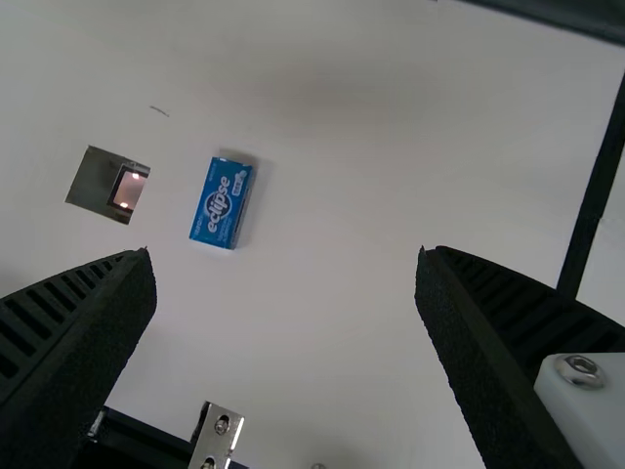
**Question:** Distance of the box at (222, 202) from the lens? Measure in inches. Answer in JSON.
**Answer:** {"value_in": 13.2}

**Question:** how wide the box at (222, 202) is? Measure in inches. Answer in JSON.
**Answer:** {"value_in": 1.6}

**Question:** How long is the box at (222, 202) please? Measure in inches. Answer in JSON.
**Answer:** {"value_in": 3.0}

